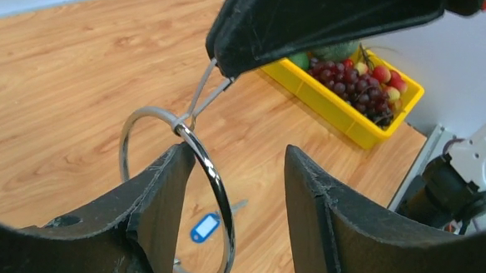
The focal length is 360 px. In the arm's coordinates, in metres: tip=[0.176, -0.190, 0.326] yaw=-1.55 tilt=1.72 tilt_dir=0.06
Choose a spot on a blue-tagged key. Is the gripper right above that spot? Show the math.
Blue-tagged key: at (210, 221)
Going straight down, the gripper lands at: (234, 151)
Offset right in the image ~ 0.049 m, ignoring height (the point only appears left of the landing spot because of the viewpoint)
Offset up in the image ~ 0.155 m, ignoring height (the point only appears below the landing spot because of the viewpoint)
Image right, in the arm's axes = (cos(yaw), sin(yaw)) = (cos(-1.55), sin(-1.55)) = (0.021, -1.000)
Image up, in the arm's axes = (-sin(yaw), cos(yaw)) = (1.000, 0.021)
Move = offset right * image right + offset up * image up = 0.049 * (0.021, -1.000) + 0.155 * (1.000, 0.021) = (0.156, -0.046) m
New position = tip + move = (0.176, -0.190) + (0.156, -0.046) = (0.332, -0.236) m
Length of the move = sqrt(0.156**2 + (-0.046)**2) = 0.163 m
Lined up (within 0.02 m)? 0.163 >= 0.02, so no
